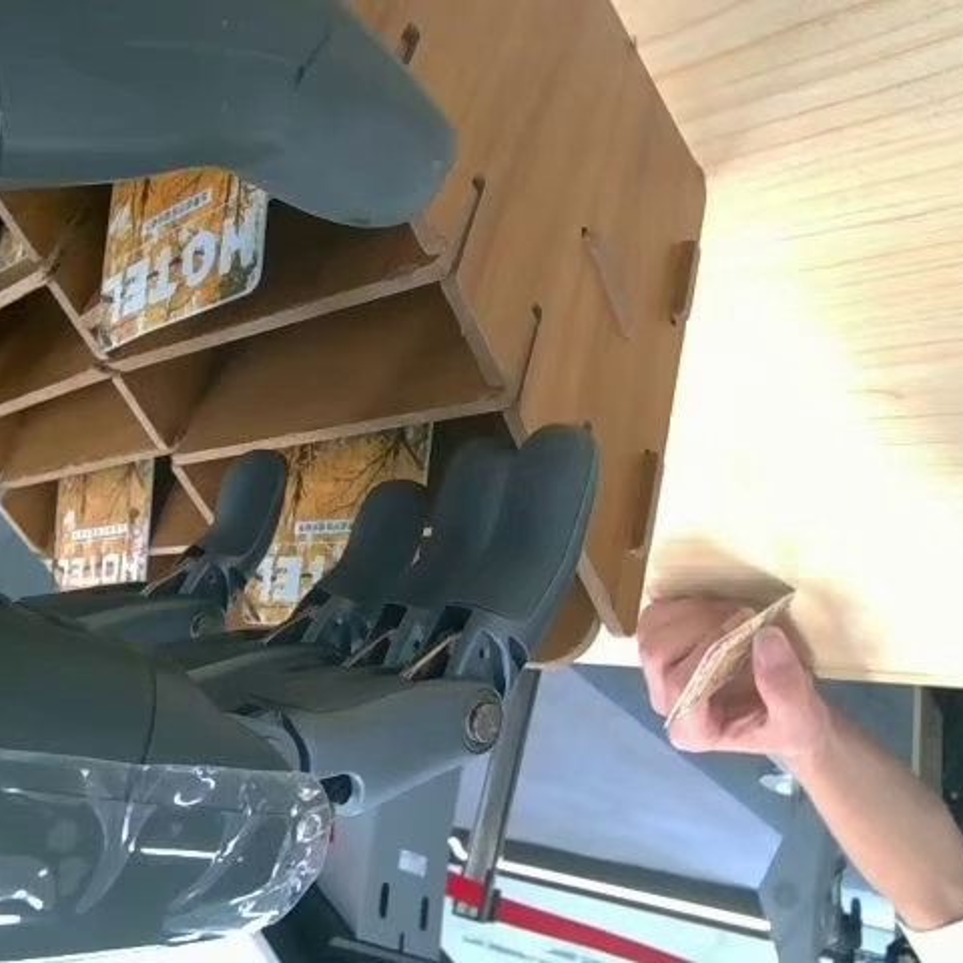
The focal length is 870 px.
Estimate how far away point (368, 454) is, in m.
0.193
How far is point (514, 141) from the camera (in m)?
0.160
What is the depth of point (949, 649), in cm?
44.4
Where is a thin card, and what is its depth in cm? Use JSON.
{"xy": [727, 653], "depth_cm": 41.9}
